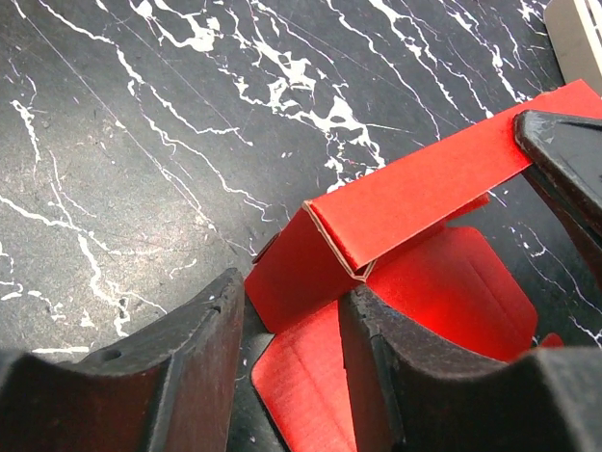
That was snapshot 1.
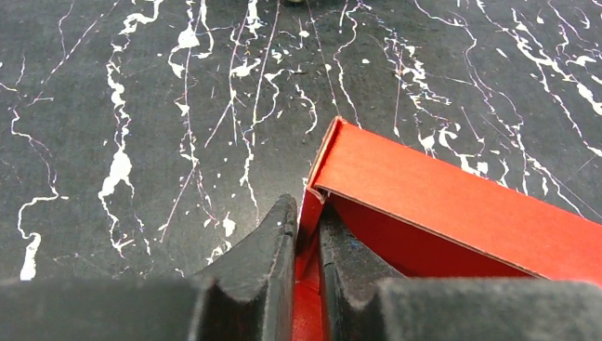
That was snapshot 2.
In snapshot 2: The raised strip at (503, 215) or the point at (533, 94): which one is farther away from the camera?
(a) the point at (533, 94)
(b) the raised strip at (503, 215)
(a) the point at (533, 94)
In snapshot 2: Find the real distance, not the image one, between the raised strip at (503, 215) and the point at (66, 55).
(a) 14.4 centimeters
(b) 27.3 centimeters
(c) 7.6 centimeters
(b) 27.3 centimeters
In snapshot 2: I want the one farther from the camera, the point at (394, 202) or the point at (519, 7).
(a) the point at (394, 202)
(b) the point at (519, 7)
(b) the point at (519, 7)
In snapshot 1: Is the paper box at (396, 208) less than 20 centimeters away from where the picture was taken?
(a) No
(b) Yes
(b) Yes
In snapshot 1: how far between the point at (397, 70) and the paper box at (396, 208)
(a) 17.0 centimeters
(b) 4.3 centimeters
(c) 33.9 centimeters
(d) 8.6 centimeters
(a) 17.0 centimeters
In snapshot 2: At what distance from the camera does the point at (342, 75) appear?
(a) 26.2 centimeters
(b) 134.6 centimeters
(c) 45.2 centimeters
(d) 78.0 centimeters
(a) 26.2 centimeters
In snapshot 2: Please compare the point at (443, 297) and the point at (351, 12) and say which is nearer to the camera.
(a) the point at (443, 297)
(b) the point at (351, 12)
(a) the point at (443, 297)
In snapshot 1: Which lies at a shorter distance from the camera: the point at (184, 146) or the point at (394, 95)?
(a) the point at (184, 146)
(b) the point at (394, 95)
(a) the point at (184, 146)
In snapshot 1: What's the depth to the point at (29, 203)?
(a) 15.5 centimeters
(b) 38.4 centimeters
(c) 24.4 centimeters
(a) 15.5 centimeters
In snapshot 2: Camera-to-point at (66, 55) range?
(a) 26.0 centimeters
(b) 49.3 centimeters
(a) 26.0 centimeters
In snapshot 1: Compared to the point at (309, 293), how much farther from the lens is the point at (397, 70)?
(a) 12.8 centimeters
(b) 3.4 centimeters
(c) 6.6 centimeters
(a) 12.8 centimeters
